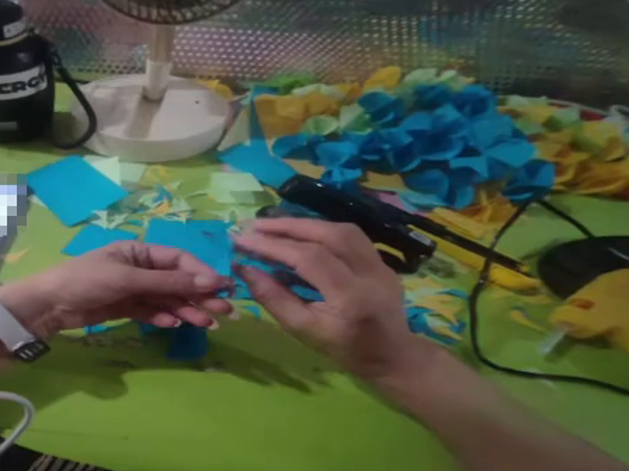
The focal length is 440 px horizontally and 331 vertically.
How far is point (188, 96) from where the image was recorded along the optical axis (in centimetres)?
54.4

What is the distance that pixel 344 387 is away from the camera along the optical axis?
0.343 metres

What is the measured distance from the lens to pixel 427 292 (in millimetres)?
451

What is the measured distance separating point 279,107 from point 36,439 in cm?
54.2

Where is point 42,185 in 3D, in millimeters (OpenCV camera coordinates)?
(-262, -77, 399)

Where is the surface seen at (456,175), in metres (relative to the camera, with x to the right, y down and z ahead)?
(0.122, -0.074, 0.540)

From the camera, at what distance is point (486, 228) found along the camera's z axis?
54.5 centimetres

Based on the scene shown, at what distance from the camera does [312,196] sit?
0.438m

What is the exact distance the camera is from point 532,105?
0.642m

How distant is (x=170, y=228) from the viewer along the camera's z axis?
40.8cm

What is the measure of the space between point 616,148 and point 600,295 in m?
0.262

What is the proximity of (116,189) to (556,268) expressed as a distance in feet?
1.354

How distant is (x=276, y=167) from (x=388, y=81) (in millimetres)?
212

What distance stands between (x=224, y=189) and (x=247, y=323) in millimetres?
205

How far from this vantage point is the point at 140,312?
0.279 m

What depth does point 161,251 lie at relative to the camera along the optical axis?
27.4cm

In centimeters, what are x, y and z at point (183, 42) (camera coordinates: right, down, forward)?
(-19.4, -39.9, 71.3)

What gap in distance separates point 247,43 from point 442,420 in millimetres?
708
